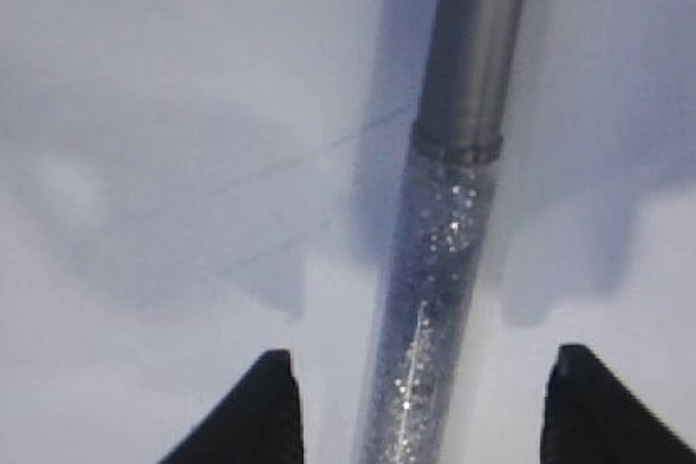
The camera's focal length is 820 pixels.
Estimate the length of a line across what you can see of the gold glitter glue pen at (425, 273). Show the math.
True size ≈ 1.4 cm
Edge pixels: (389, 266), (472, 282)
Size in the image = sqrt((472 - 389)^2 + (282 - 266)^2) = 85 px
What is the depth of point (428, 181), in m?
0.125
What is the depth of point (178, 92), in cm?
13.3
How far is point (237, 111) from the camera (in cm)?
13.4
